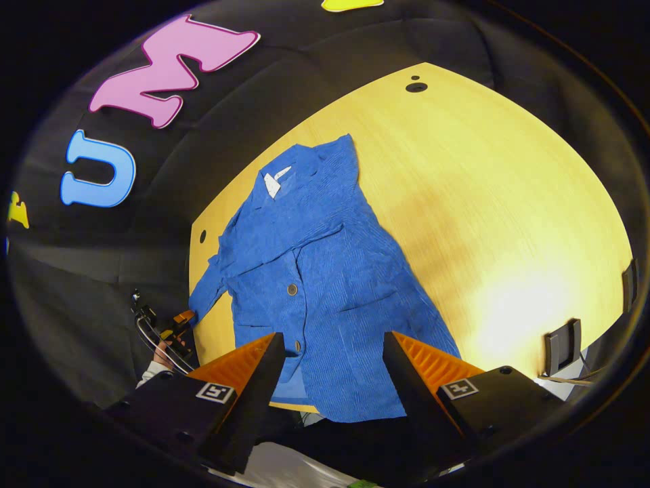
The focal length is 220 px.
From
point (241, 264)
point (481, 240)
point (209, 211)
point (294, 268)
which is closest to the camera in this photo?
point (481, 240)

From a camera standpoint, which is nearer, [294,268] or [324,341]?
[324,341]

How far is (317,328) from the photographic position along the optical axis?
0.320m

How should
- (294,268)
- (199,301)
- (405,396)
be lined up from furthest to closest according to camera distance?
(199,301) → (294,268) → (405,396)

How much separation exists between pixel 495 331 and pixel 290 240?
0.373 meters

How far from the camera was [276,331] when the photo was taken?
37.2cm

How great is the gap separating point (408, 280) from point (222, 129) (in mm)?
589

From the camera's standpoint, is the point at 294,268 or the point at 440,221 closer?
the point at 440,221

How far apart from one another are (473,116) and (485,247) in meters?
0.270

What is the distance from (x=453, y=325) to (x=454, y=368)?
0.171 meters

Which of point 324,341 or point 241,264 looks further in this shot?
point 241,264

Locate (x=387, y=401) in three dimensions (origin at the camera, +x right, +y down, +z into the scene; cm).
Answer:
(9.1, 25.1, 22.0)

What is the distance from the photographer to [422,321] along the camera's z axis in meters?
0.235

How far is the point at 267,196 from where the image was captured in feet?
1.655

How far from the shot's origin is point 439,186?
0.276m

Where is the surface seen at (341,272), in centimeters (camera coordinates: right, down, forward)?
(2.5, 4.8, 32.6)

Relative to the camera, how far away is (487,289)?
20.4cm

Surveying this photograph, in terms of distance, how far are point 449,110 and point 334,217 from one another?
13.09 inches

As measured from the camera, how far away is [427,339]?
0.225 meters

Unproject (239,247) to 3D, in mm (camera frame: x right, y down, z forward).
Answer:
(-217, 10, 521)

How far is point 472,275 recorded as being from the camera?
220 mm

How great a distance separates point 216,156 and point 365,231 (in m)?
0.534

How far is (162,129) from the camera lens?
0.357m
